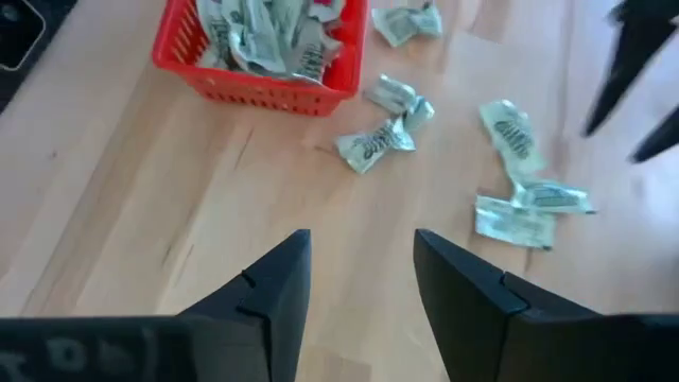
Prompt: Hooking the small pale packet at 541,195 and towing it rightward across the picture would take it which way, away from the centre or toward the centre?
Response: Away from the centre.

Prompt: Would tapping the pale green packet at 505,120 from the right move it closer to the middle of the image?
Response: Yes.

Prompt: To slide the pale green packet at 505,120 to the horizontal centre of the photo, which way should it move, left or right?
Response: Left.

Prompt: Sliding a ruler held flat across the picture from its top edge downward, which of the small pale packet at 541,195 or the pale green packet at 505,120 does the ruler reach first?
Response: The pale green packet.

